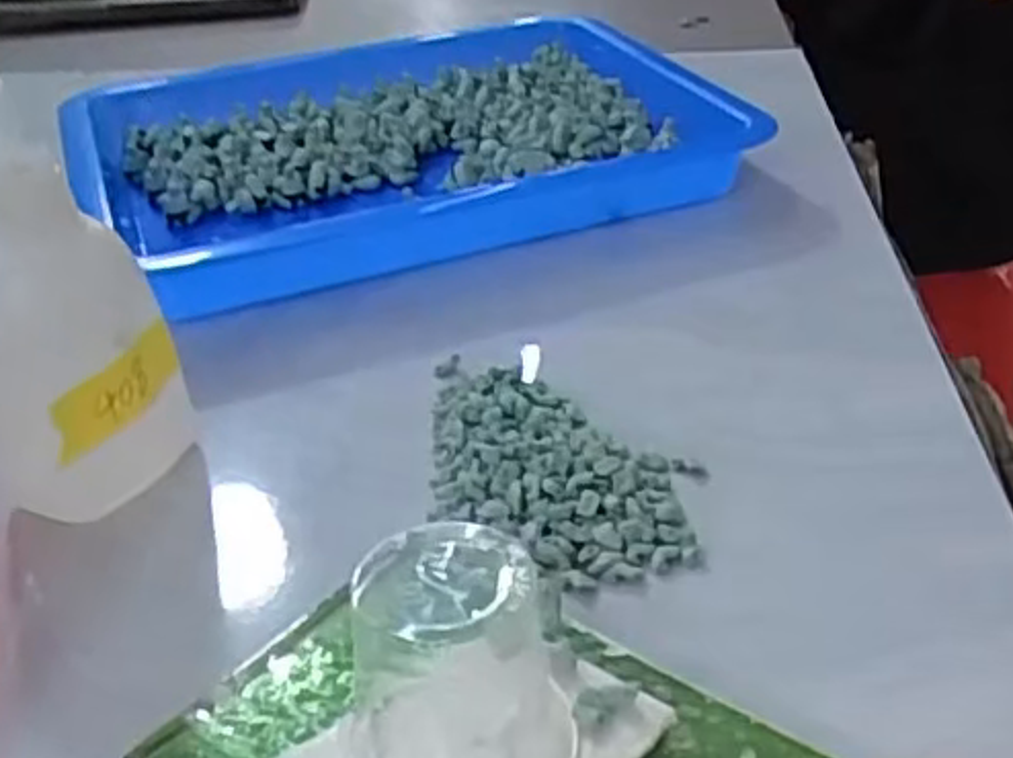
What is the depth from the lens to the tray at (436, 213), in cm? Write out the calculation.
Edge pixels: (83, 213), (718, 86)
Real size parallel to the image plane ≈ 23.0 cm
Size in pixels = √((718 − 83)² + (213 − 86)²) = 648 px
Focal length ≈ 1170 px
Distance from the camera = focal length × real size ÷ size in pixels = 1170 × 23.0 ÷ 648 = 41.5 cm
